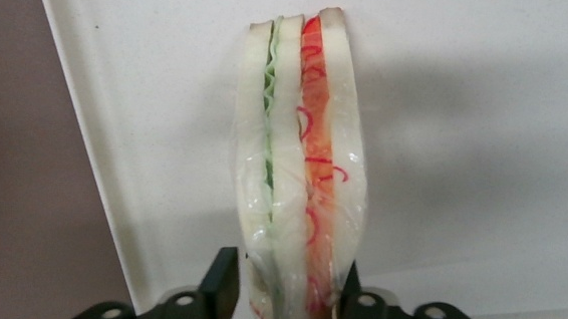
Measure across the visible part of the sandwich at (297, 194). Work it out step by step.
True size: about 4.5 cm
Edges: (237, 199), (366, 189)
Size in the image = sqrt((366 - 237)^2 + (199 - 189)^2) = 129 px
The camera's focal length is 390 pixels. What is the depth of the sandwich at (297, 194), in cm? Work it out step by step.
Depth = focal length * true size / size in the image = 390 * 4.5 / 129 = 13.6 cm
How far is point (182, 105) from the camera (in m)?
0.21
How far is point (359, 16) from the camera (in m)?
0.19
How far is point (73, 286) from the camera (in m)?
0.25
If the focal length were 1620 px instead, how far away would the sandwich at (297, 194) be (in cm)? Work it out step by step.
Depth = focal length * true size / size in the image = 1620 * 4.5 / 129 = 56.5 cm
